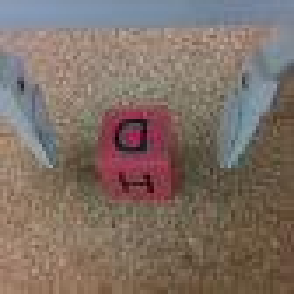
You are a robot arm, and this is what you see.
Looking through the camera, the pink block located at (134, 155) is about 16.7 centimeters away.
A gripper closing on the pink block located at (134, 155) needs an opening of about 3.4 centimeters.
